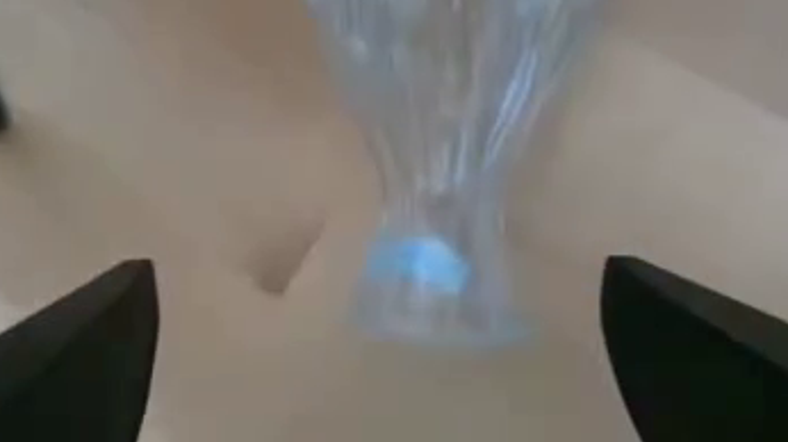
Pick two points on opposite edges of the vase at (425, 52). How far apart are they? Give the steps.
Actual size ≈ 5.9 cm
Edge pixels: (326, 52), (572, 52)
Size in pixels = 572 - 326 = 246 px
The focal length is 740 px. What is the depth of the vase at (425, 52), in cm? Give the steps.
Distance = focal length × actual size / size in pixels = 740 × 5.9 / 246 = 17.7 cm
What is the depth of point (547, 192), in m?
0.17
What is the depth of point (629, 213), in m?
0.16
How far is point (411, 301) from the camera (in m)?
0.18
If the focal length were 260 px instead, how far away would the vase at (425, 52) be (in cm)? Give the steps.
Distance = focal length × actual size / size in pixels = 260 × 5.9 / 246 = 6.2 cm
